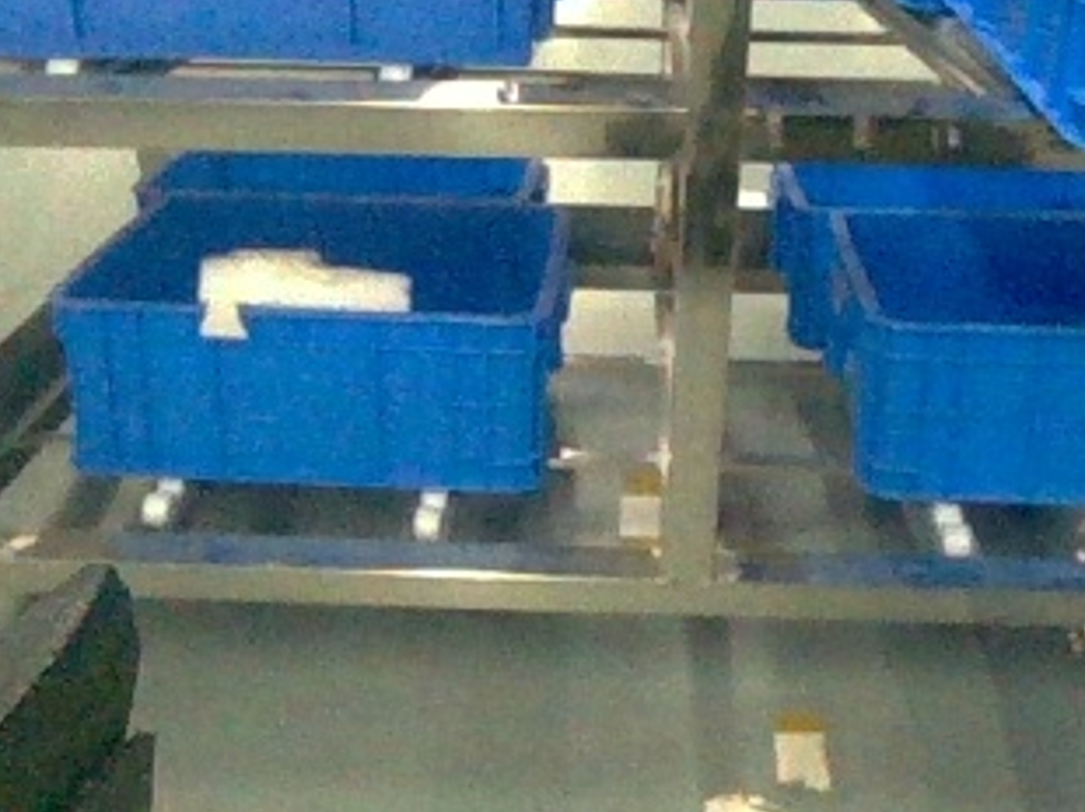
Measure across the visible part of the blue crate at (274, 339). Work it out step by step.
Actual size ~ 41.8 cm
Endpoints: (56, 331), (556, 350)
Apparent size = sqrt((556 - 56)**2 + (350 - 331)**2) = 500 px
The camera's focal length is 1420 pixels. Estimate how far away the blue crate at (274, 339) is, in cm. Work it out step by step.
Depth = focal length * actual size / apparent size = 1420 * 41.8 / 500 = 118.7 cm
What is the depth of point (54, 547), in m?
1.152
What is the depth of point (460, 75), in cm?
99.9
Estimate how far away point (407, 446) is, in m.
1.211
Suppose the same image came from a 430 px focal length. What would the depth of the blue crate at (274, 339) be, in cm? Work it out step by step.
Depth = focal length * actual size / apparent size = 430 * 41.8 / 500 = 35.9 cm
